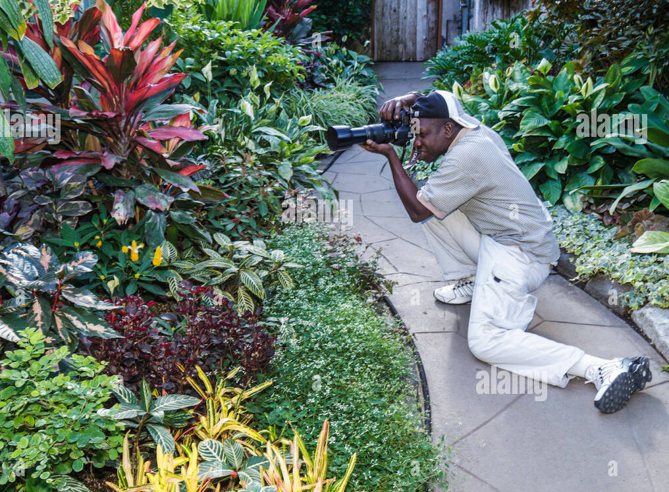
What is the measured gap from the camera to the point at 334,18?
9503mm

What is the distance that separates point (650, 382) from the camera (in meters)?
2.87

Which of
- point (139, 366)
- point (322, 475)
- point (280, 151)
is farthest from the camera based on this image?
point (280, 151)

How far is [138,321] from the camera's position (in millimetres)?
2426

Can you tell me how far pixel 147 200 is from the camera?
9.43 ft

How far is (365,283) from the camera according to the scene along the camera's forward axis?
3537 millimetres

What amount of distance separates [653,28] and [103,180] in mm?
3688

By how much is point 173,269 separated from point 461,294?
1.61m

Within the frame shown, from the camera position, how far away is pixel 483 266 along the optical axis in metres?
3.10

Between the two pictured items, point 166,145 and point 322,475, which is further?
point 166,145

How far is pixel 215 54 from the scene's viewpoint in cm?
485

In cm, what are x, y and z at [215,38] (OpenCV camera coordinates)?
(-95, -166, 491)

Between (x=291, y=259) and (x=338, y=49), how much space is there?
19.9ft

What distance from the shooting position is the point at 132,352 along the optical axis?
2.37 metres

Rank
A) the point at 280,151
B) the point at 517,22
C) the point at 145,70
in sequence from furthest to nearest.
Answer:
the point at 517,22
the point at 280,151
the point at 145,70

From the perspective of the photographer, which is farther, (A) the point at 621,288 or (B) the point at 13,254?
(A) the point at 621,288

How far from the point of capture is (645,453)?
2.44m

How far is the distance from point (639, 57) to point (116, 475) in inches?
176

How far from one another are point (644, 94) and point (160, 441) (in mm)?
3701

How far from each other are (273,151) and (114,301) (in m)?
1.81

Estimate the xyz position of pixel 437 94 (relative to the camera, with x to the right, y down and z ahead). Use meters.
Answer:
(0.50, -0.74, 3.03)

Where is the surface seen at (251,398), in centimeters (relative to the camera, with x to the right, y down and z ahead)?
(-34, 62, 251)

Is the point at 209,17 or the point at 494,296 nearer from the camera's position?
the point at 494,296
